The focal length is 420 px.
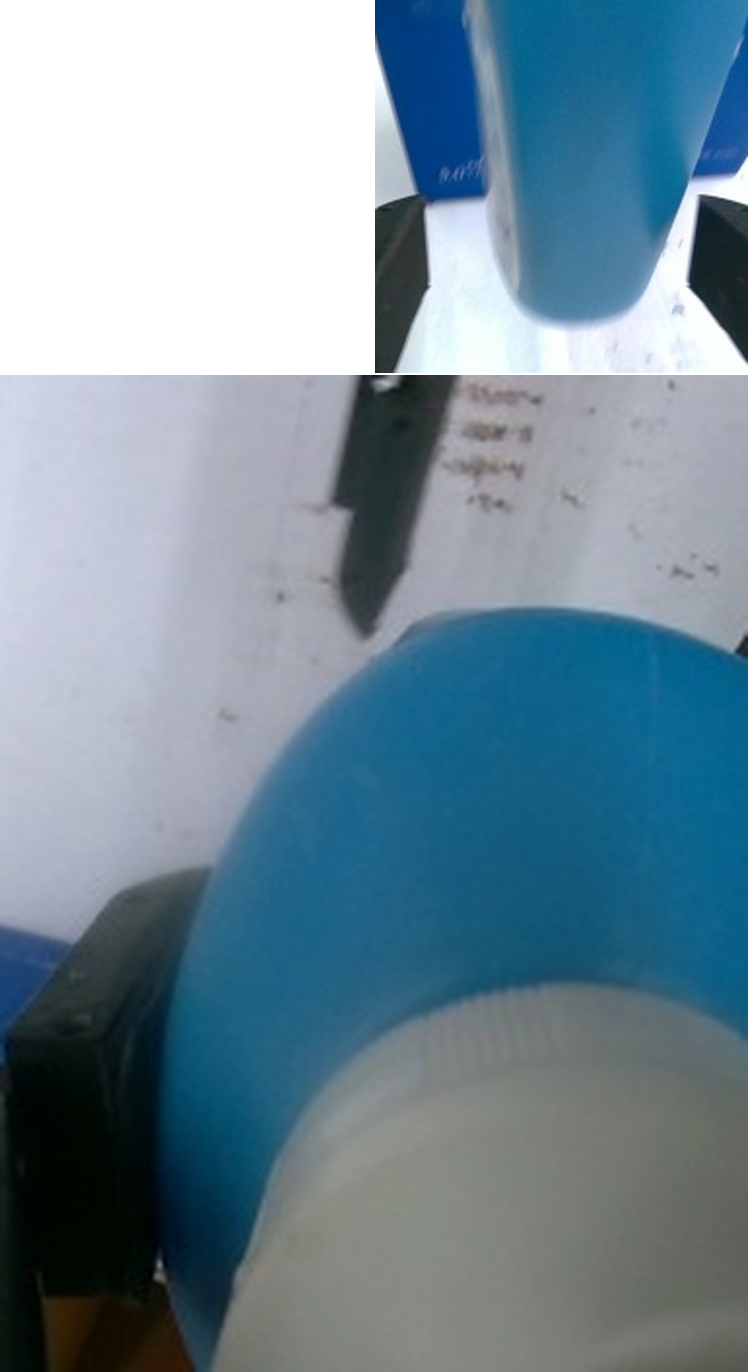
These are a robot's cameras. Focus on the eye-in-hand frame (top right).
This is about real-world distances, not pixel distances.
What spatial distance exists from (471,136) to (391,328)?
0.647ft

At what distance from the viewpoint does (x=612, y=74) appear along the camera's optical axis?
7.7 cm

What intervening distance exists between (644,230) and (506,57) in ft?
0.186

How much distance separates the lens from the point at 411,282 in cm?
8.7

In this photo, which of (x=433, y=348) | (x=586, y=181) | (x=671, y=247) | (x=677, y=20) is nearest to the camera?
(x=677, y=20)

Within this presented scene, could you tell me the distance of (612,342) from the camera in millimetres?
244

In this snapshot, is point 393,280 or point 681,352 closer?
point 393,280

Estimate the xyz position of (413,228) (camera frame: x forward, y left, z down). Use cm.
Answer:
(8.8, 3.2, 0.9)

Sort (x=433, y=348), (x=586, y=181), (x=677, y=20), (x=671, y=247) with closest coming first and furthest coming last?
(x=677, y=20)
(x=586, y=181)
(x=433, y=348)
(x=671, y=247)

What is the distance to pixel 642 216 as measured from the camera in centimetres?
10.6

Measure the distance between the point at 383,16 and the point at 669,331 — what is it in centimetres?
22.9

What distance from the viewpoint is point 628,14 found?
0.070 metres

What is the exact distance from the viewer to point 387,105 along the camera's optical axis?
36.8 cm

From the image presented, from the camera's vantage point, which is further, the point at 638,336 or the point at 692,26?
the point at 638,336

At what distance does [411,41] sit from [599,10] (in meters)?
0.165

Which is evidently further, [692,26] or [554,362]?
[554,362]

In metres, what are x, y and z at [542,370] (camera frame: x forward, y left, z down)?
(0.230, 0.010, 0.102)

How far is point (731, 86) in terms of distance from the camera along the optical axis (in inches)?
10.59

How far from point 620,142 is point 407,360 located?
20.0 centimetres

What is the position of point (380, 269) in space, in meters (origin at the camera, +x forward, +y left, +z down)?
(0.070, 0.031, 0.014)

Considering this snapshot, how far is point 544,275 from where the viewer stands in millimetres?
119

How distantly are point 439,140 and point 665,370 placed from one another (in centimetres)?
18.8

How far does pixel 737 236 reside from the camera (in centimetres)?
8.9
